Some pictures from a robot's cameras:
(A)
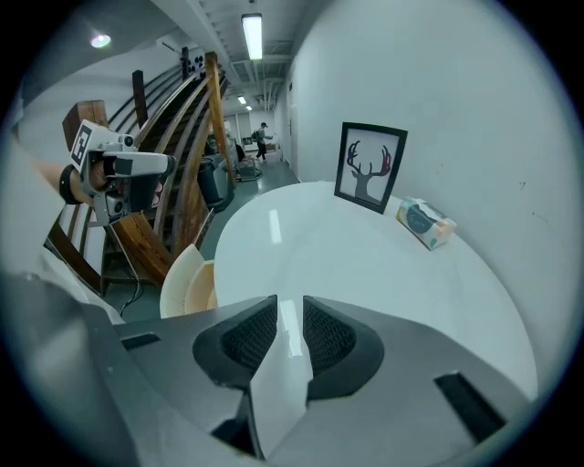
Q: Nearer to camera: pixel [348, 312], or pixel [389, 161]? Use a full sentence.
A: Between pixel [389, 161] and pixel [348, 312], the nearer to the camera turns out to be pixel [348, 312].
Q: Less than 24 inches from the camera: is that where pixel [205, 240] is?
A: no
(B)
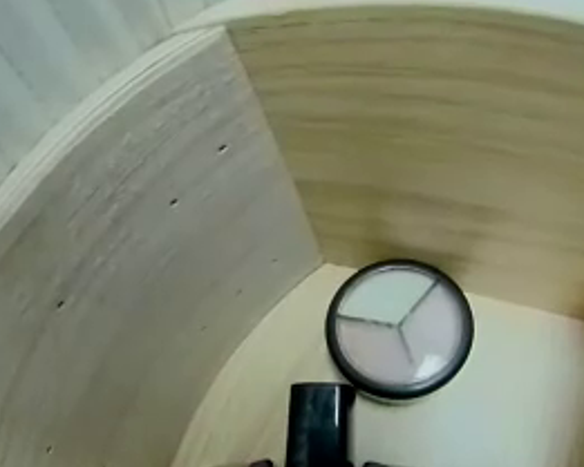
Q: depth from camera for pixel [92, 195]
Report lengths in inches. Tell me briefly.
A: Pixel [92, 195] sits 2.8 inches from the camera.
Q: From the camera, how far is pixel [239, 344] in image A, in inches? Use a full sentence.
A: The z-distance from the camera to pixel [239, 344] in image A is 2.4 inches.
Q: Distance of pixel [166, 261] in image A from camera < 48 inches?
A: yes
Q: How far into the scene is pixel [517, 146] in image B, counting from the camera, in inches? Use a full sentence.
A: The picture puts pixel [517, 146] in image B at a depth of 2.5 inches.
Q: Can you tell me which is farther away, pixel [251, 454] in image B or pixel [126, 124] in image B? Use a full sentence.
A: Of pixel [251, 454] in image B and pixel [126, 124] in image B, the more distant from the viewpoint is pixel [251, 454] in image B.
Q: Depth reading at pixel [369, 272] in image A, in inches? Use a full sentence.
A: Seen from the camera, pixel [369, 272] in image A lies at a depth of 7.9 inches.
